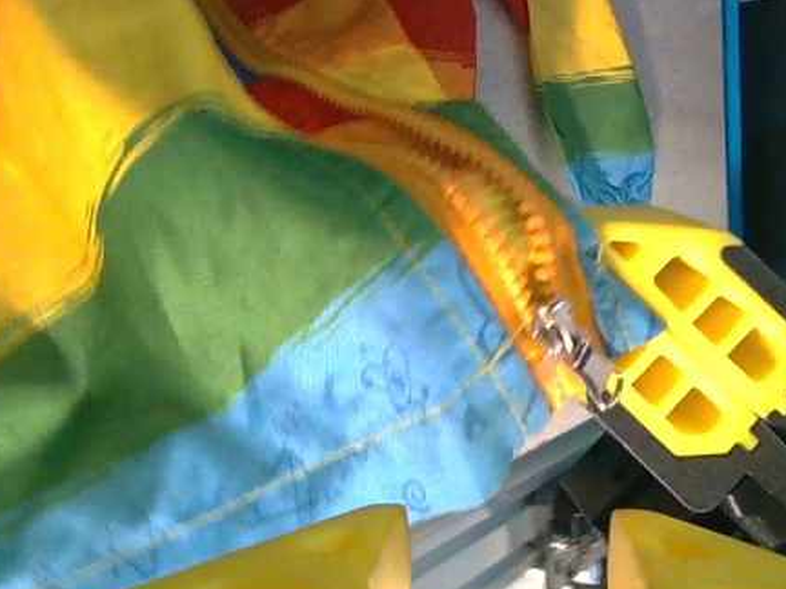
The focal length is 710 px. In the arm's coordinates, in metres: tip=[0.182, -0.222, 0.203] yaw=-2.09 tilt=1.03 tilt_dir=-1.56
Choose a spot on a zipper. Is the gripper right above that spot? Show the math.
Zipper: at (483, 226)
Spot straight below the gripper: (18, 405)
Error right in the image ≈ 0.034 m
Error up in the image ≈ 0.045 m
Image right, in the arm's axes = (cos(yaw), sin(yaw)) = (cos(-2.09), sin(-2.09)) = (-0.496, -0.868)
Image up, in the arm's axes = (-sin(yaw), cos(yaw)) = (0.868, -0.496)
Move = error right · image right + error up · image up = 0.034 · (-0.496, -0.868) + 0.045 · (0.868, -0.496) = (0.022, -0.052) m
New position = tip + move = (0.182, -0.222) + (0.022, -0.052) = (0.204, -0.274) m
Length of the move = √(0.022² + (-0.052)²) = 0.056 m
Lined up (within 0.02 m)? 0.056 ≥ 0.02, so no
